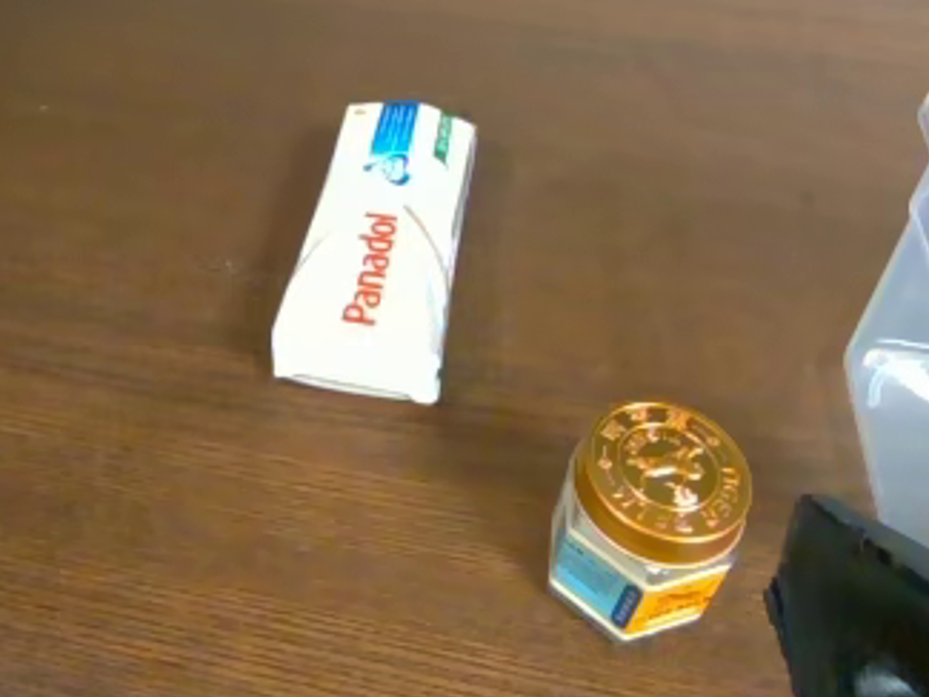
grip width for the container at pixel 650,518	0.039 m.
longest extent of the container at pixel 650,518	0.060 m.
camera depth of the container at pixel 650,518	0.206 m.
